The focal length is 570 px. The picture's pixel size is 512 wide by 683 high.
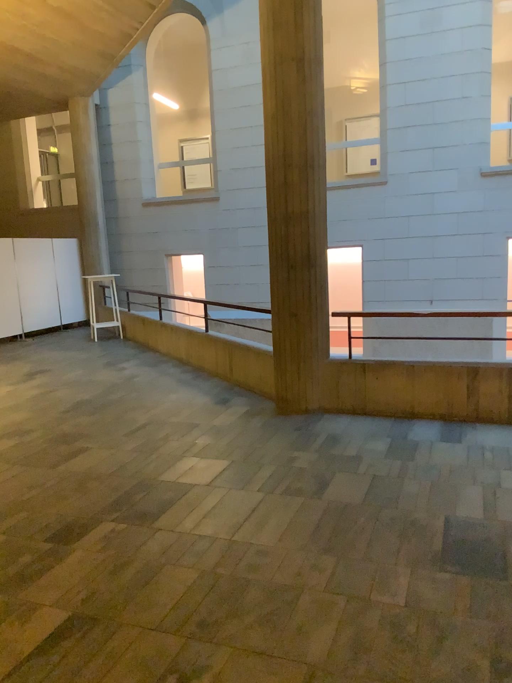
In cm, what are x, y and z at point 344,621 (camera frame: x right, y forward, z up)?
(36, 230, -117)

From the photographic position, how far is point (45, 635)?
7.59 feet

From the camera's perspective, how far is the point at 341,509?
3260 mm

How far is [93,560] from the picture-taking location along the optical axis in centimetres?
284

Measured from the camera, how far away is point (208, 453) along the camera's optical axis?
4.25 meters

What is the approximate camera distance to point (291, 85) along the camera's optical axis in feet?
15.9

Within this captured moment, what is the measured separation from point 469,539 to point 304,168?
10.6 ft

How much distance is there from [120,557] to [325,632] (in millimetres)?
1140

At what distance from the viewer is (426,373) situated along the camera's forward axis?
499 cm

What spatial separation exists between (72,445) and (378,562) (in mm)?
2757

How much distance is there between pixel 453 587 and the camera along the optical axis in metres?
2.49

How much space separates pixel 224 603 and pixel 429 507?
1.39 metres

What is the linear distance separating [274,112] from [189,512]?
349 centimetres

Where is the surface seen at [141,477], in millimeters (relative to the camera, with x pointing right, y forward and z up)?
(-772, 3846, -975)

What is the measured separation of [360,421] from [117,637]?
9.92 feet

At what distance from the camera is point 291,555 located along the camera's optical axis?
281cm

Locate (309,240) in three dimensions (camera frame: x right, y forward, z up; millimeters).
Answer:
(478, 4961, 823)

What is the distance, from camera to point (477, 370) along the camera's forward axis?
4.84 meters
